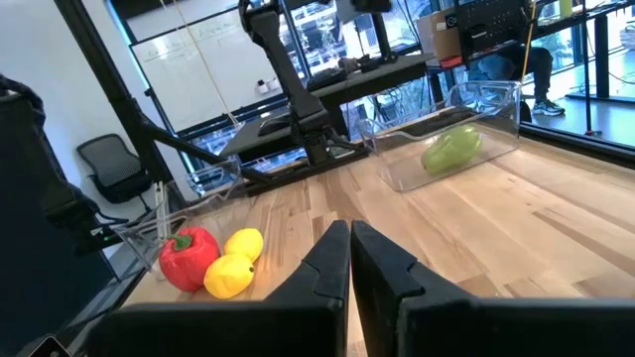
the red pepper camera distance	0.44m
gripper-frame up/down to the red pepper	0.19m down
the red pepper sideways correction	0.19m to the left
